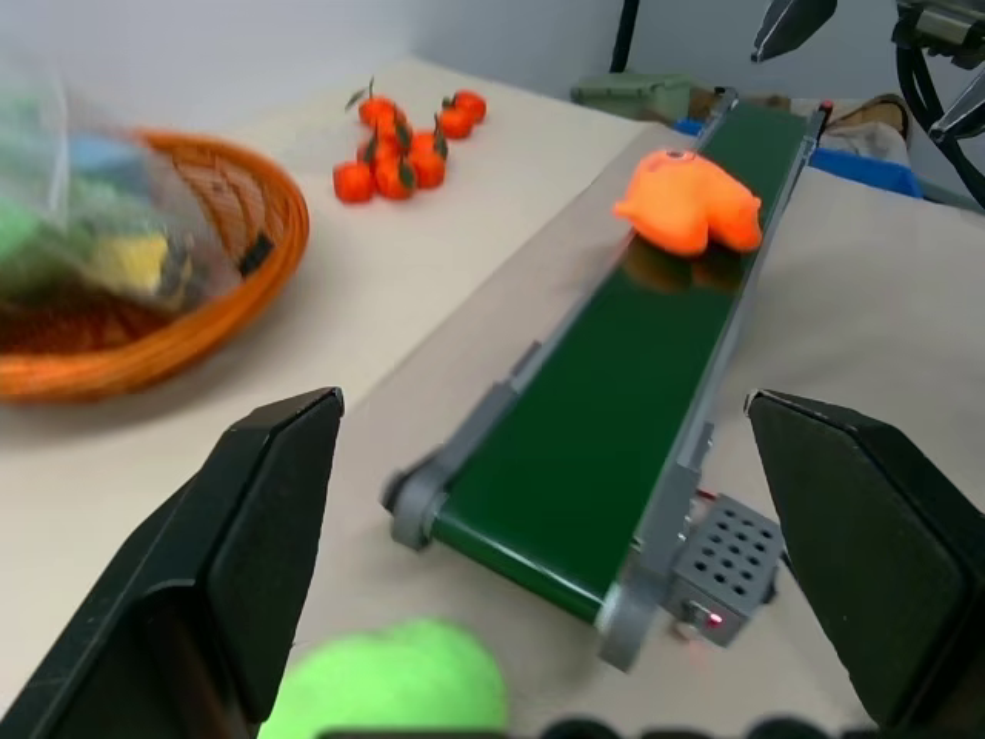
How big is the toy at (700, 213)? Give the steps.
Actual size ≈ 9.6 cm
Edge pixels: (632, 175), (758, 246)
Apparent size = sqrt((758 - 632)^2 + (246 - 175)^2) = 145 px
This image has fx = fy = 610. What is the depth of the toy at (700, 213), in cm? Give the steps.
Distance from the camera = focal length * actual size / apparent size = 610 * 9.6 / 145 = 40.4 cm
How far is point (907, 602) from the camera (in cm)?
6.7
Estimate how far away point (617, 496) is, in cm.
25.9
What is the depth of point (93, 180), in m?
0.340
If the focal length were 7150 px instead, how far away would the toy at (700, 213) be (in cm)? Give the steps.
Distance from the camera = focal length * actual size / apparent size = 7150 * 9.6 / 145 = 473.4 cm
